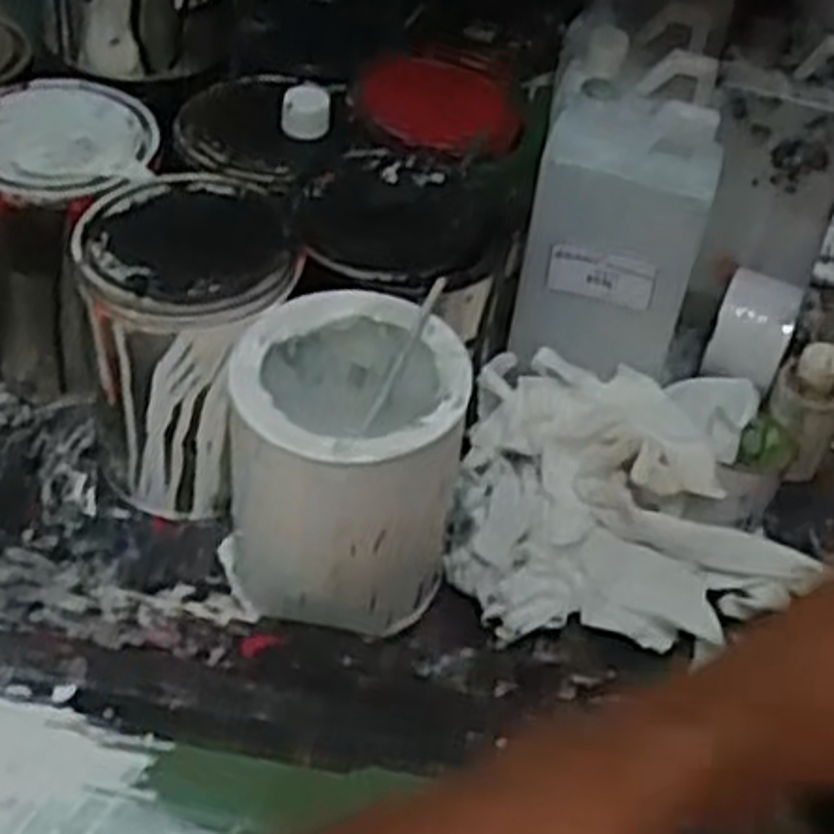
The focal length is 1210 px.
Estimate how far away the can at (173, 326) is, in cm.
64.1
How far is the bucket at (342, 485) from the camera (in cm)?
60.7
